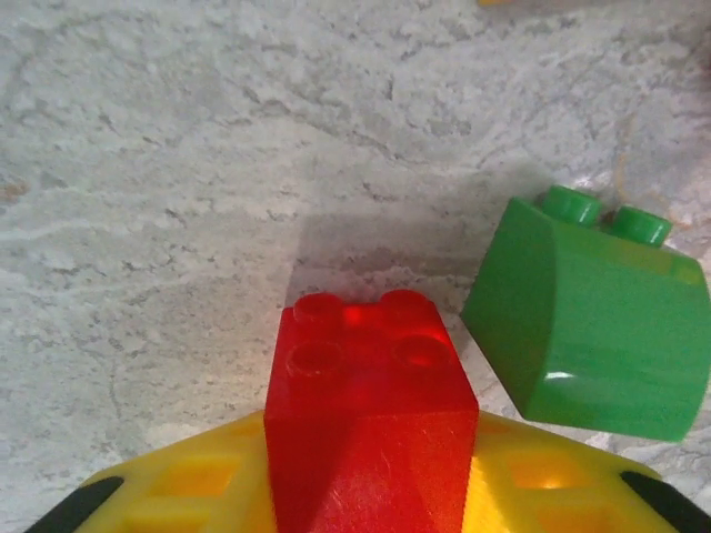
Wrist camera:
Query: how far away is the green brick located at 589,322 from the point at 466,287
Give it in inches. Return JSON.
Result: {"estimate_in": 1.1}
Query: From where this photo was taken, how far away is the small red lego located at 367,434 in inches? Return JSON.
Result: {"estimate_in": 2.6}
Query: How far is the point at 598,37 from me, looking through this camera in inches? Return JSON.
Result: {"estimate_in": 3.0}
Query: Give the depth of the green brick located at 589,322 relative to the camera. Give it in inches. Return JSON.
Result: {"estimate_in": 2.6}
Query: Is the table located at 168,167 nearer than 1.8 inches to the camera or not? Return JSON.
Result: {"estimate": false}
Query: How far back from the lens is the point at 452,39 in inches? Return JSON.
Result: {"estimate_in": 2.9}
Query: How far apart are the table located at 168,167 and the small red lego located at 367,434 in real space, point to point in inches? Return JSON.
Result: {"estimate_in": 2.2}
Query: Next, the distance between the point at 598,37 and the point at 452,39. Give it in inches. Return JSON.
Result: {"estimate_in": 1.0}
